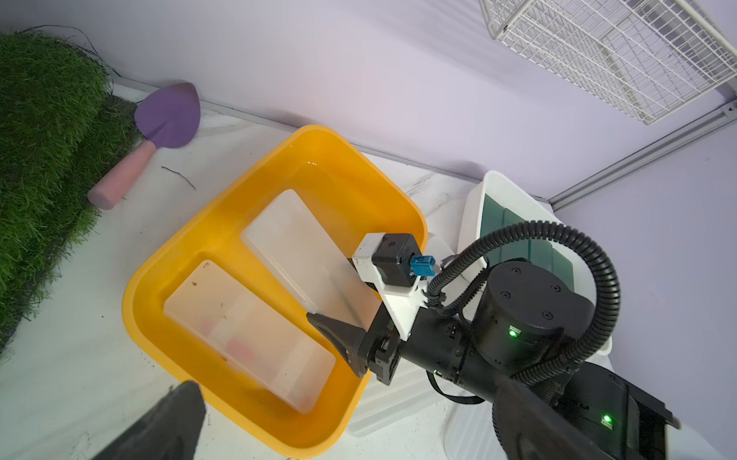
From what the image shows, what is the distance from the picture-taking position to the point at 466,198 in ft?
2.21

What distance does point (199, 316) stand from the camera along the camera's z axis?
311 mm

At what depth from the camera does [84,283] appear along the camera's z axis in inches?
11.61

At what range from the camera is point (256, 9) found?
0.37 meters

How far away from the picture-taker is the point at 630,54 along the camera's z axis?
0.47m

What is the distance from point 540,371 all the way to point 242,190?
34.3 centimetres

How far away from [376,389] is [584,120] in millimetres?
629

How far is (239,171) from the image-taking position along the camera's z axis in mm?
432

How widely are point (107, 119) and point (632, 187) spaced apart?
104.3 cm

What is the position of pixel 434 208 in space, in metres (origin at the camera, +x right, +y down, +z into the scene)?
(0.133, -0.042, 0.613)

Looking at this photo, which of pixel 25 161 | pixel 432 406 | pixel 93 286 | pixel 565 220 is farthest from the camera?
pixel 565 220

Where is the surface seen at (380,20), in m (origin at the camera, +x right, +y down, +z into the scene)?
(0.015, -0.263, 0.397)

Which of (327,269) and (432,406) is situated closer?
(327,269)

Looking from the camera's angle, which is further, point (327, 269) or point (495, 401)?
point (327, 269)

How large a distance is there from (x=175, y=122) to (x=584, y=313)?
49.8 cm

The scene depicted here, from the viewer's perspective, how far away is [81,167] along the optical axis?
0.31m

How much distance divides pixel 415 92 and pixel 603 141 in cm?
48.5

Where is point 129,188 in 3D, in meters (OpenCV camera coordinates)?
(-0.293, -0.047, 0.350)

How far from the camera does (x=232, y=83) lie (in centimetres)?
44.8

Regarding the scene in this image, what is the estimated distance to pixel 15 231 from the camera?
0.780 feet

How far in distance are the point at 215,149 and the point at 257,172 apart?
109 mm

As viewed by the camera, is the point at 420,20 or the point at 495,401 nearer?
the point at 495,401

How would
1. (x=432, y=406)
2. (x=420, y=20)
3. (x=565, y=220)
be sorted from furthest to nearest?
(x=565, y=220)
(x=432, y=406)
(x=420, y=20)
